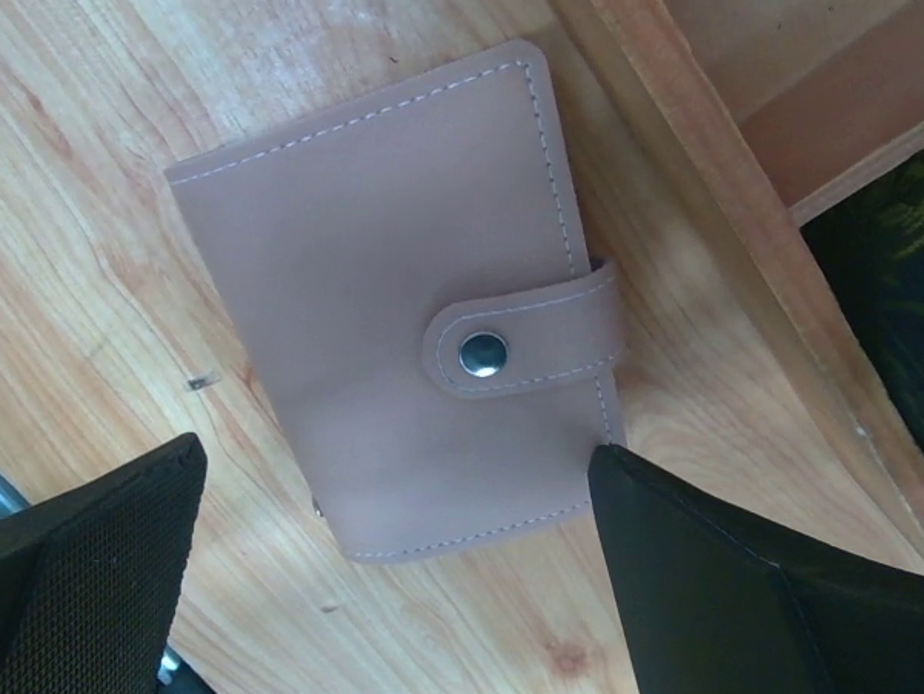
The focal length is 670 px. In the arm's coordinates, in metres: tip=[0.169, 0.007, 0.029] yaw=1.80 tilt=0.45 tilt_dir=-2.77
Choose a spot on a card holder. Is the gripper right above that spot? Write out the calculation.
Card holder: pixel (395, 293)
Spot straight below the gripper: (396, 458)
Gap right in the image: about 0.000 m
Gap up in the image: about 0.039 m
Image right, in the arm's axes = (cos(yaw), sin(yaw)) = (cos(1.80), sin(1.80)) = (-0.227, 0.974)
Image up, in the arm's axes = (-sin(yaw), cos(yaw)) = (-0.974, -0.227)
Move = gap right * image right + gap up * image up = 0.000 * (-0.227, 0.974) + 0.039 * (-0.974, -0.227) = (-0.038, -0.009) m
New position = tip + move = (0.169, 0.007) + (-0.038, -0.009) = (0.131, -0.002) m
Length of the move = sqrt((-0.038)^2 + (-0.009)^2) = 0.039 m
Lined up (within 0.02 m)? 0.039 >= 0.02, so no
